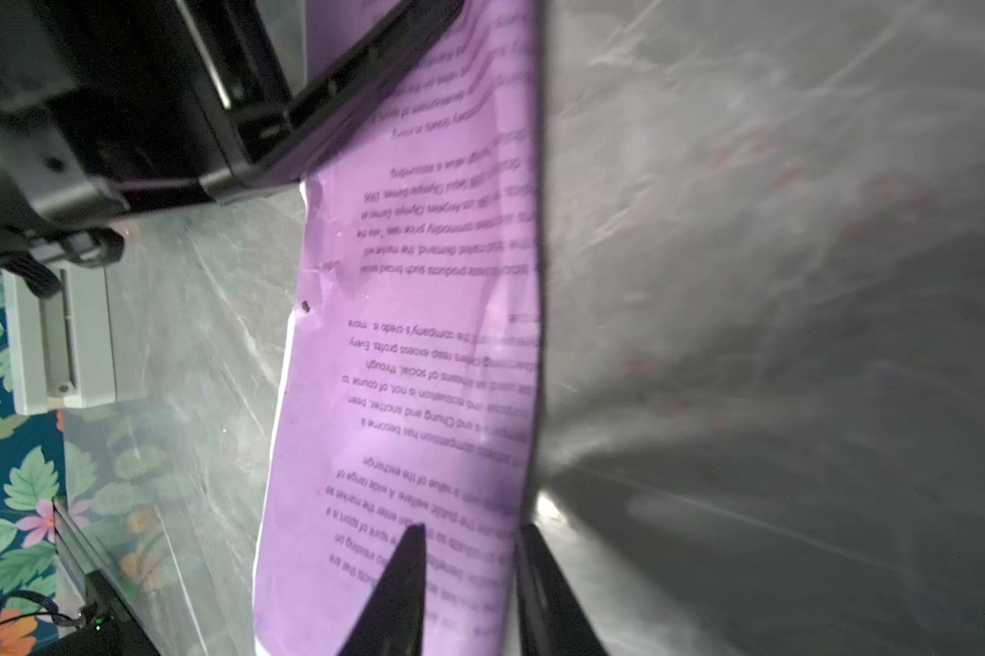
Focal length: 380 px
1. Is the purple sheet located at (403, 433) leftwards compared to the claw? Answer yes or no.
yes
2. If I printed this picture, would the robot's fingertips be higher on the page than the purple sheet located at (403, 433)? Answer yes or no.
no
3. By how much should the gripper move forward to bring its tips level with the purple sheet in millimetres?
approximately 39 mm
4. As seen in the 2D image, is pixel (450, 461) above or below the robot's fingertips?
above
